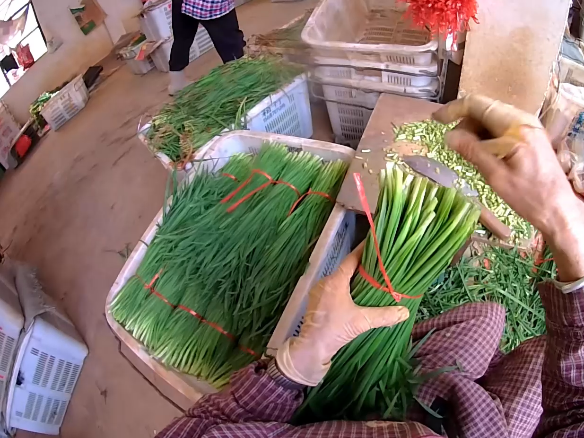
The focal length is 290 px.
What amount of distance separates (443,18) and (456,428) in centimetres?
83.1

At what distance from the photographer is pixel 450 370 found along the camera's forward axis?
0.38 meters

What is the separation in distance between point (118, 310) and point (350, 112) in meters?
1.03

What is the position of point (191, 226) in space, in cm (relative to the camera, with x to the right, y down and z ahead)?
(-23.5, 1.9, 65.4)

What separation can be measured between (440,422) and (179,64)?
192.6cm

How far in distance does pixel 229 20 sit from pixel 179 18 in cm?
35.5

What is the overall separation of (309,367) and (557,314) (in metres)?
0.26

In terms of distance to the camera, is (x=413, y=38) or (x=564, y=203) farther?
(x=413, y=38)

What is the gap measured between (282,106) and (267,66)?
0.613ft

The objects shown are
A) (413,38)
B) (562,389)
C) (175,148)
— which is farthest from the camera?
(413,38)

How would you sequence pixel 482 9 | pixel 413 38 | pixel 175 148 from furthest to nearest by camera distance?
pixel 413 38
pixel 175 148
pixel 482 9

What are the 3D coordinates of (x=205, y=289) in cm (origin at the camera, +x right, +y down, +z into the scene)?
(-18.5, 14.8, 58.6)

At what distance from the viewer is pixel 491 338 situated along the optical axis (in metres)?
0.39

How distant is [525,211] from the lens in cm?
15.8

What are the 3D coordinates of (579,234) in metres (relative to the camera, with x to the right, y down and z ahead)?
(0.201, 0.016, 0.130)

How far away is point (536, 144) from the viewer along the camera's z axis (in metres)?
0.15

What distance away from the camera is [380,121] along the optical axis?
0.70 m

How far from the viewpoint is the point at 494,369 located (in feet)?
1.39

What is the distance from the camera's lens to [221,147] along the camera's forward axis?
0.87m

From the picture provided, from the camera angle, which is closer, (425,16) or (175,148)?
(425,16)

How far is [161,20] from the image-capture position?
1.98 metres

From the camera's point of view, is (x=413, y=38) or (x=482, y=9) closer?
(x=482, y=9)

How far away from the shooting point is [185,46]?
1.39m
